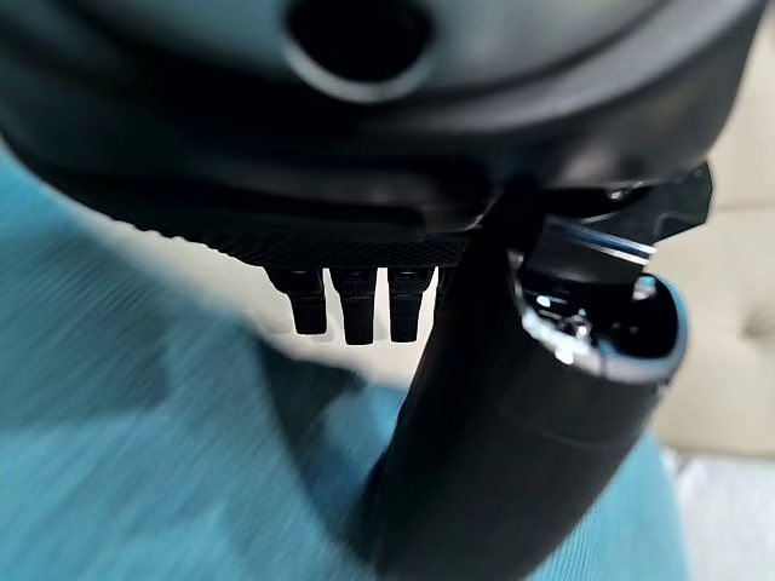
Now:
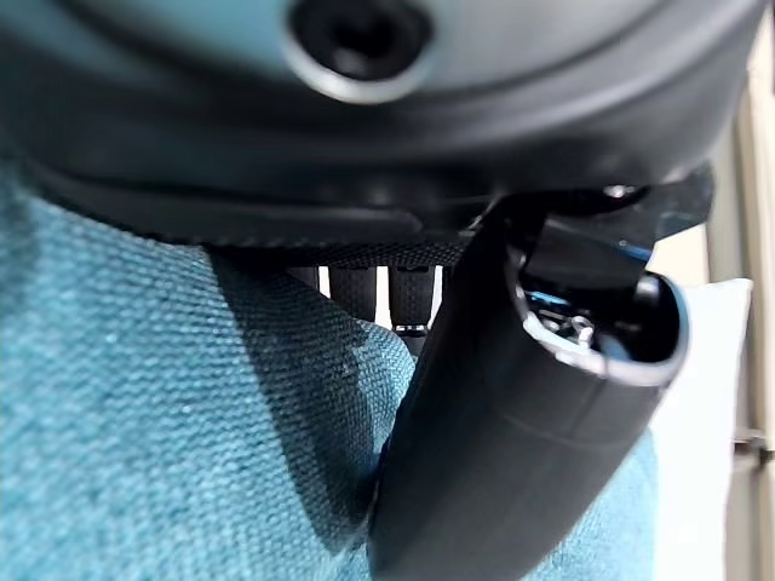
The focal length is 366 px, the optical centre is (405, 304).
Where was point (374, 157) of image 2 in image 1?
on the gripper
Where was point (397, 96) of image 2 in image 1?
moved
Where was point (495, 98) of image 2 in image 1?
moved
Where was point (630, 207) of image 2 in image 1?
on the gripper
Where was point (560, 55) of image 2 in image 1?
moved
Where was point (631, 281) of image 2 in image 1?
on the gripper
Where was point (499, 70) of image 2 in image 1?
moved
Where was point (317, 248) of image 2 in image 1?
on the gripper
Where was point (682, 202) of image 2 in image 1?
on the gripper
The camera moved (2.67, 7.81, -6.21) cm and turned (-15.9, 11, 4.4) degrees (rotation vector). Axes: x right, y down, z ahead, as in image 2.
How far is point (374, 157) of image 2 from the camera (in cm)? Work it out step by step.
Match in image 1: it moves with the camera, so can't triangulate
Estimated depth ≈ 5.2 cm
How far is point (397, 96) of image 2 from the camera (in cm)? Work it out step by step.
Match in image 1: it moved, so can't triangulate
Estimated depth ≈ 4.7 cm
